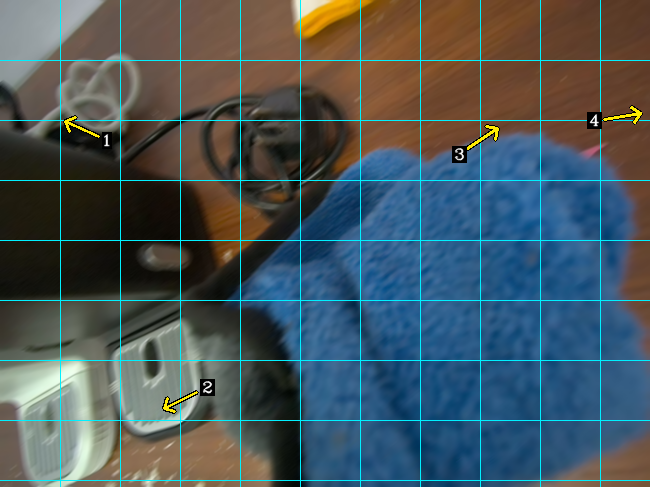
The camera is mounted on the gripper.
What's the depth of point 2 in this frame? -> 22.1 centimetres
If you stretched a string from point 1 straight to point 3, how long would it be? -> 36.3 centimetres
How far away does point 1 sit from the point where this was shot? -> 26.9 centimetres
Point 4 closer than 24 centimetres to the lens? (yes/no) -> yes
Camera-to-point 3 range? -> 15.9 centimetres
